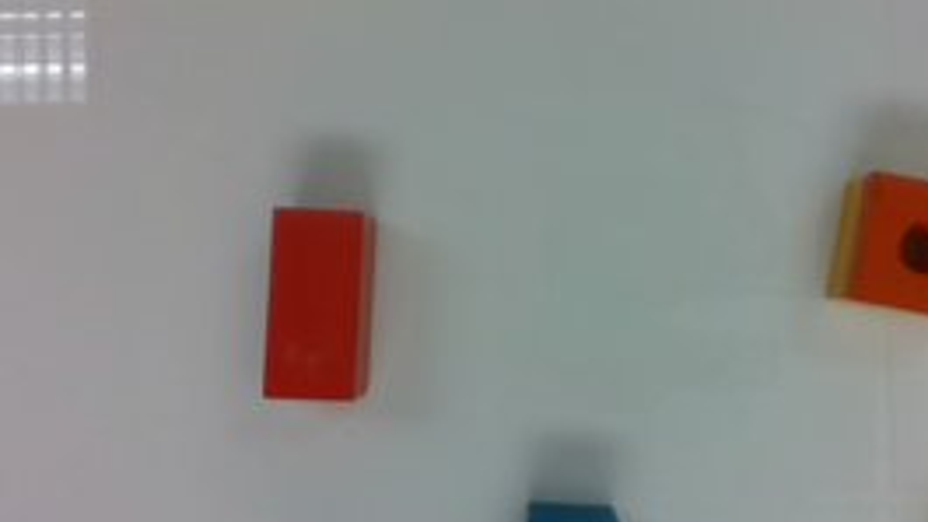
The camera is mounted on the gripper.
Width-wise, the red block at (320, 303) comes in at 3.0 centimetres.
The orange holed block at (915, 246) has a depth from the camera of 34.5 centimetres.
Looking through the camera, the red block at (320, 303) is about 33.4 centimetres away.
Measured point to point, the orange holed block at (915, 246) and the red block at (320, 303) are 18.9 centimetres apart.
